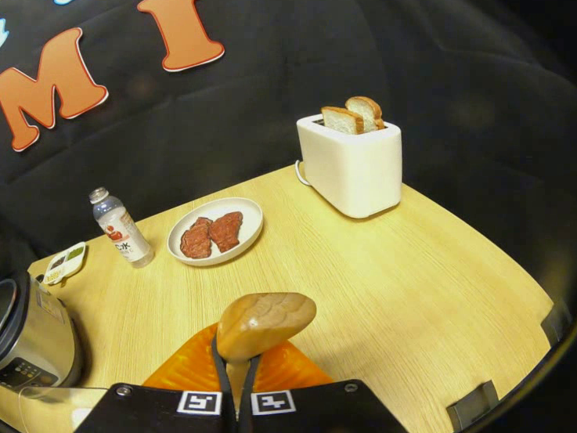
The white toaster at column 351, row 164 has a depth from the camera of 360 mm.
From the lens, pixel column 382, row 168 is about 364 mm away.
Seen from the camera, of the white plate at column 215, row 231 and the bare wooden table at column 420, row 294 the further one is the white plate.
